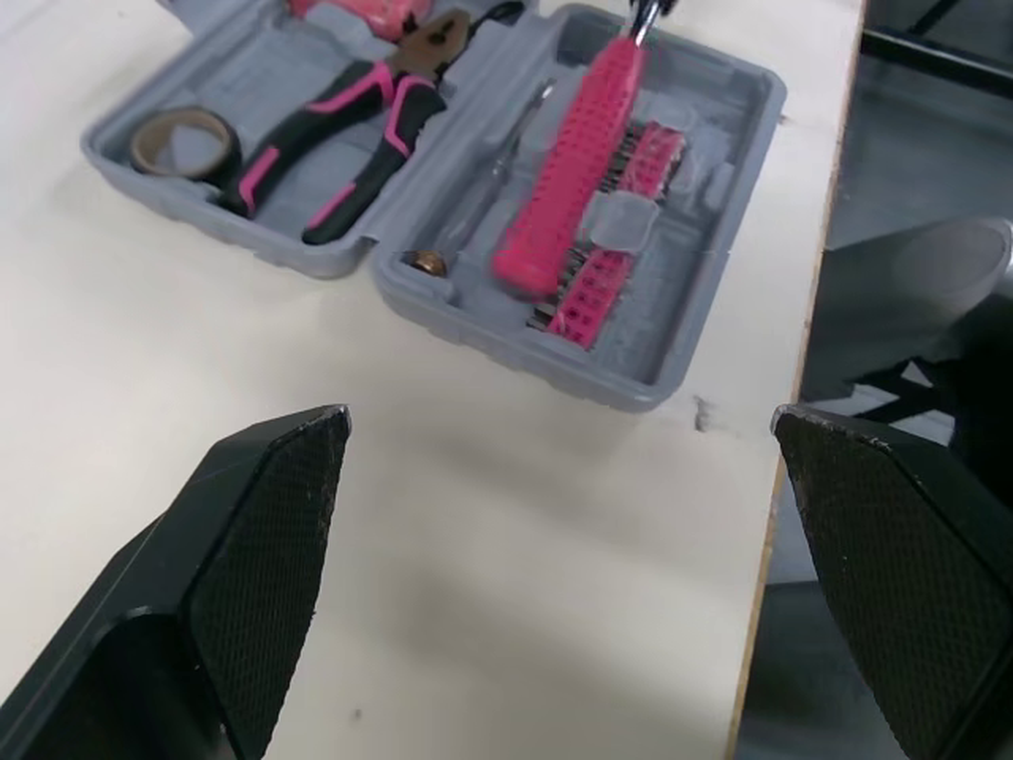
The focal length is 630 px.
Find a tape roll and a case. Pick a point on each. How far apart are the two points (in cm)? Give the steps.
Tape roll: pixel (152, 138), depth ~ 25.2 cm
Case: pixel (255, 62), depth ~ 27.9 cm
Difference across the image ~ 5.4 cm
Depth difference = 27.9 - 25.2 = 2.7 cm
Total distance = sqrt(difference across the image**2 + depth difference**2) = sqrt(5.4**2 + 2.7**2) = 6.0 cm
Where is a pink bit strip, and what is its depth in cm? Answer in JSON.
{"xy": [377, 78], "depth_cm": 27.0}
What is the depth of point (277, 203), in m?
0.24
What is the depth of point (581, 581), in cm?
19.6
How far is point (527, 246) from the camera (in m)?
0.23
